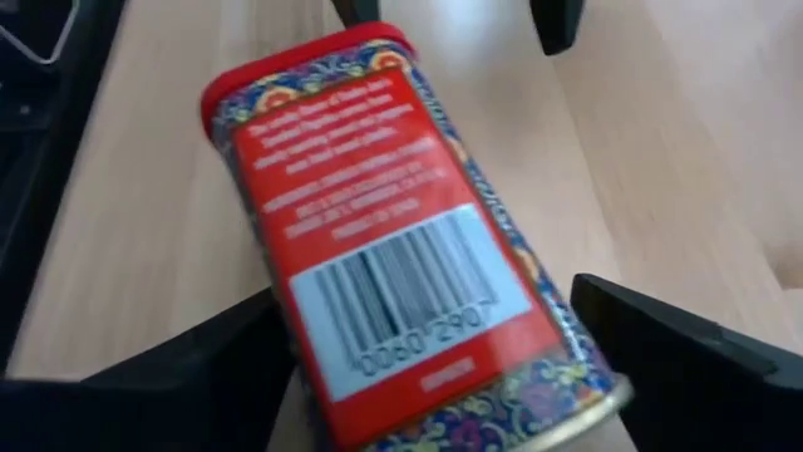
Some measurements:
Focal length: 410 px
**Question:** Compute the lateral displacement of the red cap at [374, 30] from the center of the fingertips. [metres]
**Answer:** About 0.016m to the left.

